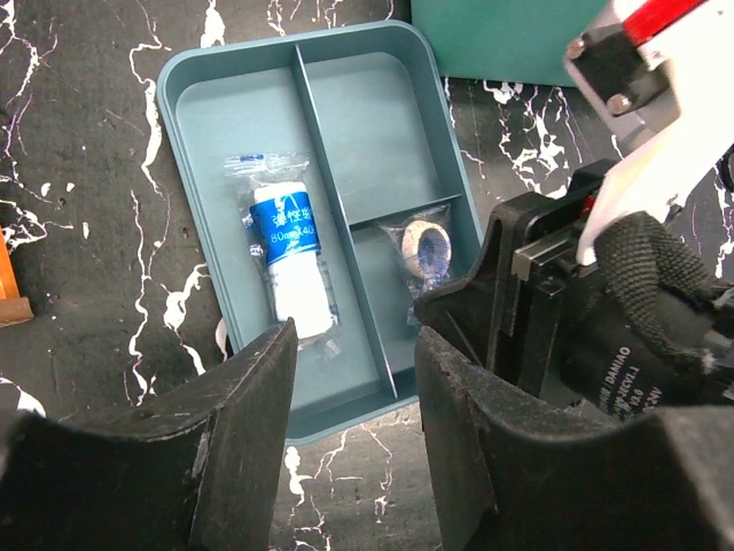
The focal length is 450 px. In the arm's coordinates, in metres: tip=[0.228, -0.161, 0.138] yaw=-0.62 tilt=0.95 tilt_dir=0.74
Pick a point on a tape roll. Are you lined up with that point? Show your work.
Tape roll: pixel (427, 243)
Spot straight below the gripper: (307, 321)
Error right in the image ≈ 0.073 m
Error up in the image ≈ 0.045 m
Image right, in the arm's axes = (cos(yaw), sin(yaw)) = (cos(-0.62), sin(-0.62)) = (0.814, -0.581)
Image up, in the arm's axes = (-sin(yaw), cos(yaw)) = (0.581, 0.814)
Move = error right × image right + error up × image up = 0.073 × (0.814, -0.581) + 0.045 × (0.581, 0.814) = (0.086, -0.006) m
New position = tip + move = (0.228, -0.161) + (0.086, -0.006) = (0.314, -0.167) m
Distance to move = √(0.086² + (-0.006)²) = 0.086 m
Lined up (within 0.02 m)? 0.086 ≥ 0.02, so no
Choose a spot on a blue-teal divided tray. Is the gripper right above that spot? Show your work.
Blue-teal divided tray: pixel (350, 96)
Spot straight below the gripper: (307, 321)
Error right in the image ≈ 0.028 m
Error up in the image ≈ 0.136 m
Image right, in the arm's axes = (cos(yaw), sin(yaw)) = (cos(-0.62), sin(-0.62)) = (0.814, -0.581)
Image up, in the arm's axes = (-sin(yaw), cos(yaw)) = (0.581, 0.814)
Move = error right × image right + error up × image up = 0.028 × (0.814, -0.581) + 0.136 × (0.581, 0.814) = (0.102, 0.094) m
New position = tip + move = (0.228, -0.161) + (0.102, 0.094) = (0.330, -0.067) m
Distance to move = √(0.102² + 0.094²) = 0.139 m
Lined up (within 0.02 m)? 0.139 ≥ 0.02, so no
